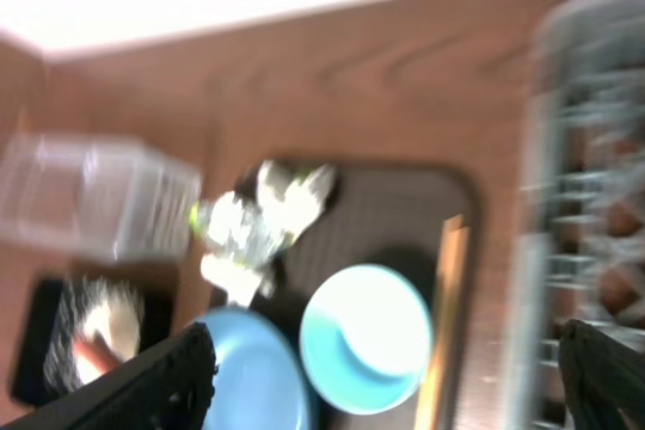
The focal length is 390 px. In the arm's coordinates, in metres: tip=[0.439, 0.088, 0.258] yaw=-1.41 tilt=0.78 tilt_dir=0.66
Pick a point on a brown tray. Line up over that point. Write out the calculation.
Brown tray: at (394, 202)
Going straight down, the gripper lands at: (513, 321)
Gap right in the image ≈ -0.107 m
Gap up in the image ≈ 0.115 m
Image right, in the arm's axes = (cos(yaw), sin(yaw)) = (cos(-1.41), sin(-1.41)) = (0.160, -0.987)
Image up, in the arm's axes = (-sin(yaw), cos(yaw)) = (0.987, 0.160)
Move = gap right * image right + gap up * image up = -0.107 * (0.160, -0.987) + 0.115 * (0.987, 0.160) = (0.096, 0.124) m
Target = tip + move = (0.439, 0.088) + (0.096, 0.124) = (0.535, 0.212) m
Length of the move = sqrt(0.096^2 + 0.124^2) = 0.157 m
Lined up before the move (within 0.02 m)? 0.157 >= 0.02, so no
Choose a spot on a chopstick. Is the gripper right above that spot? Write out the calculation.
Chopstick: at (455, 234)
Going straight down, the gripper lands at: (513, 321)
Gap right in the image ≈ -0.044 m
Gap up in the image ≈ 0.076 m
Image right, in the arm's axes = (cos(yaw), sin(yaw)) = (cos(-1.41), sin(-1.41)) = (0.160, -0.987)
Image up, in the arm's axes = (-sin(yaw), cos(yaw)) = (0.987, 0.160)
Move = gap right * image right + gap up * image up = -0.044 * (0.160, -0.987) + 0.076 * (0.987, 0.160) = (0.068, 0.056) m
Target = tip + move = (0.439, 0.088) + (0.068, 0.056) = (0.507, 0.144) m
Length of the move = sqrt(0.068^2 + 0.056^2) = 0.088 m
Lined up (within 0.02 m)? 0.088 >= 0.02, so no
